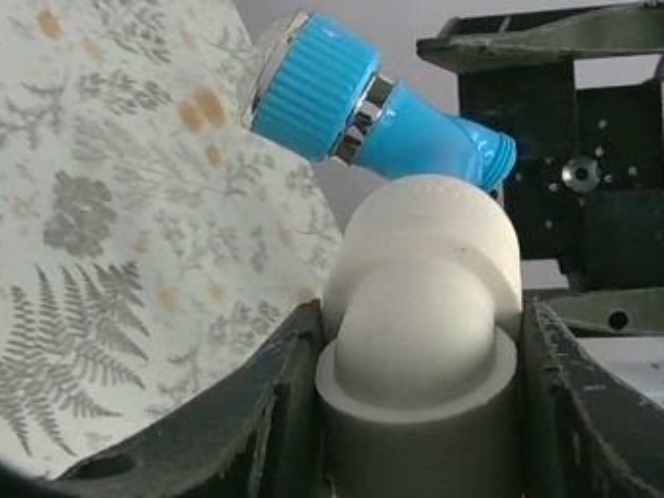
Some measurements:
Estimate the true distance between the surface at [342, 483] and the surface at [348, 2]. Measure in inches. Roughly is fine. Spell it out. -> Thirty inches
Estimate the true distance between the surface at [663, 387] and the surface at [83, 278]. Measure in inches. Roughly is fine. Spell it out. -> Seventeen inches
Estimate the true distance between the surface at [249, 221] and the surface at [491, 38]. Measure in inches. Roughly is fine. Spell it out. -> Eighteen inches
